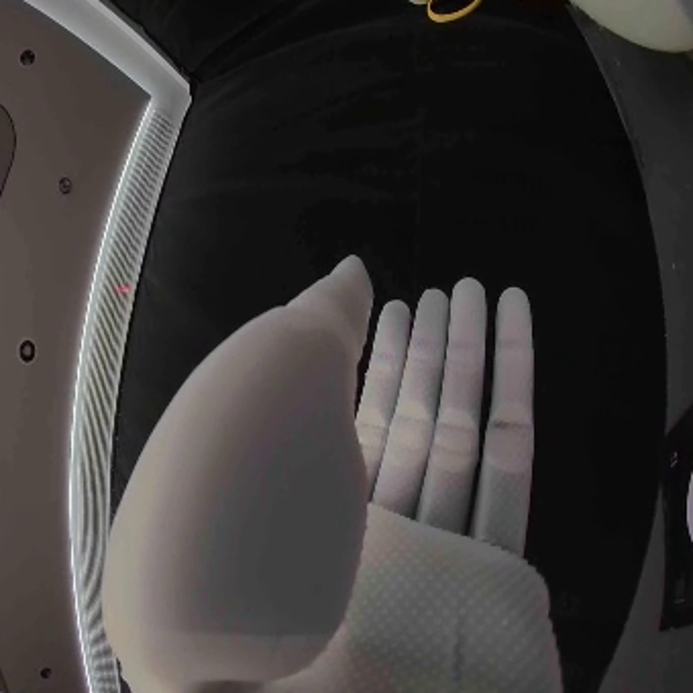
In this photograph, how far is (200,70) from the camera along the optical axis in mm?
1199

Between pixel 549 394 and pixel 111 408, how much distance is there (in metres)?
1.796

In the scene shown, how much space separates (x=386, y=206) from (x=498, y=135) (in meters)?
0.336

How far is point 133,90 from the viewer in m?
0.975

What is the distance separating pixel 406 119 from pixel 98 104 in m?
1.478

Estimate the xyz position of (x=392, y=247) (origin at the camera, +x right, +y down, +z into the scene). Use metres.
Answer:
(0.113, -0.192, 0.657)

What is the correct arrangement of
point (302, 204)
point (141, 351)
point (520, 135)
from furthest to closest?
point (141, 351)
point (302, 204)
point (520, 135)

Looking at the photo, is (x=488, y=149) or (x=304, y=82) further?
(x=304, y=82)

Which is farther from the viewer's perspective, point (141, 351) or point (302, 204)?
point (141, 351)

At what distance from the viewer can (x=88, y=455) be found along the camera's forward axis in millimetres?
980

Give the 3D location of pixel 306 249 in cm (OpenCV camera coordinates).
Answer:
(-10.8, -21.9, 75.3)

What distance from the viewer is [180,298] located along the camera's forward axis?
0.987 m

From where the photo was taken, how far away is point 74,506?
0.887 meters

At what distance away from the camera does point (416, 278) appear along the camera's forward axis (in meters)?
0.622

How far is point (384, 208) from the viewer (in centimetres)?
67.9

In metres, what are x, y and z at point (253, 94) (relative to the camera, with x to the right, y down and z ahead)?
(-0.384, -0.922, 1.015)

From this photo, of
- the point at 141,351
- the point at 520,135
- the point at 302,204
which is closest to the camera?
the point at 520,135

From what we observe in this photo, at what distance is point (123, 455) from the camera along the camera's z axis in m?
1.055

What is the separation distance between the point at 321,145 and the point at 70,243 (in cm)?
122.9

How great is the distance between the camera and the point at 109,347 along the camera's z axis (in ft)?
3.591

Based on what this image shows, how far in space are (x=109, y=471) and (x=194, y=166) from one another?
140.6cm

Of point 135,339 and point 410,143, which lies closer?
point 410,143

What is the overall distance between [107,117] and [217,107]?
0.599m
